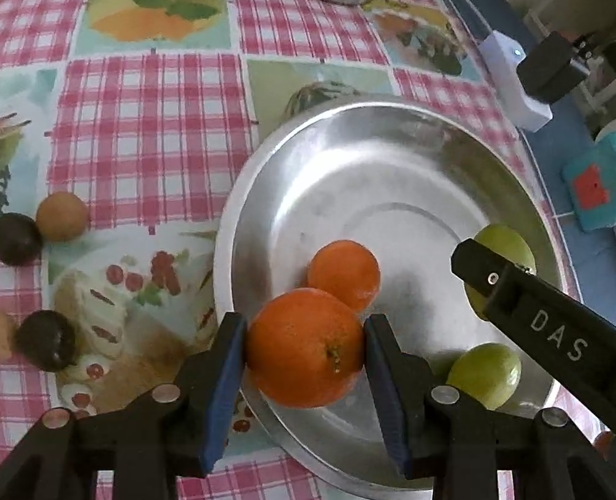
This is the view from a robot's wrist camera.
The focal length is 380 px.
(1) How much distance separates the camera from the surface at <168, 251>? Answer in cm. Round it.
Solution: 18 centimetres
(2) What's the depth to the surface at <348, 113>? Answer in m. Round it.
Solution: 0.20 metres
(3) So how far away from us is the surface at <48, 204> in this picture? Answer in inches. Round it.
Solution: 6 inches
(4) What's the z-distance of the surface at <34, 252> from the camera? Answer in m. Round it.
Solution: 0.15 metres
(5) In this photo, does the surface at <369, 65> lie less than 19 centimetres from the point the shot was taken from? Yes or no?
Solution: no
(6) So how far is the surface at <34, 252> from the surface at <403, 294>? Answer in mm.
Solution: 200 millimetres
